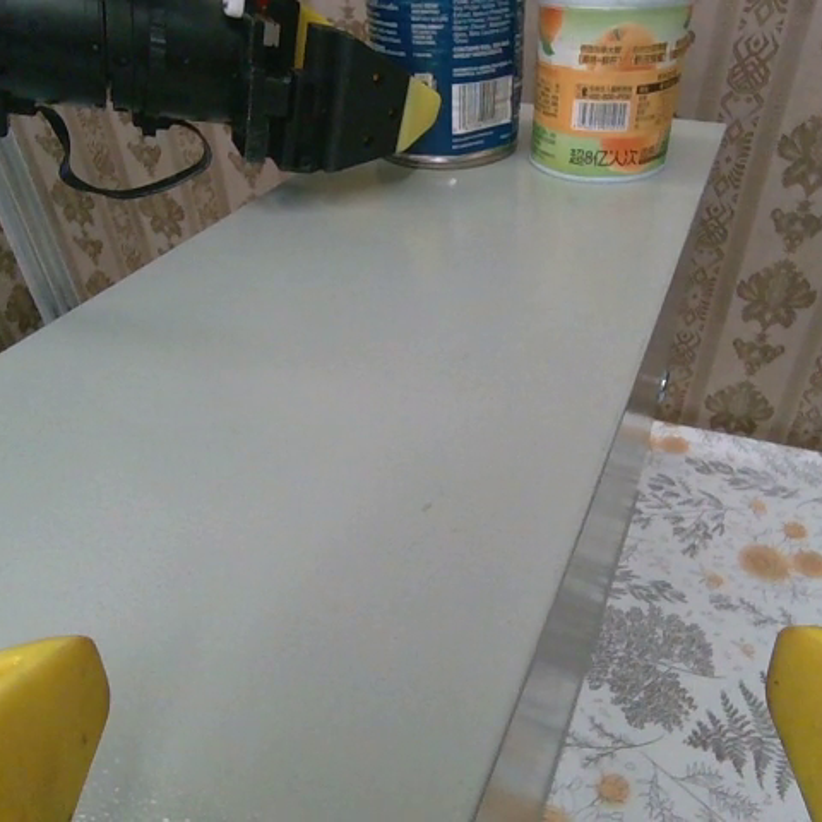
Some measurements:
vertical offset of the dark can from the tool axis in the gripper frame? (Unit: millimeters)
up: 96 millimeters
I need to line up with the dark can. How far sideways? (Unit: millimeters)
right: 17 millimeters
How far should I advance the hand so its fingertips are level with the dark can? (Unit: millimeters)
311 millimeters
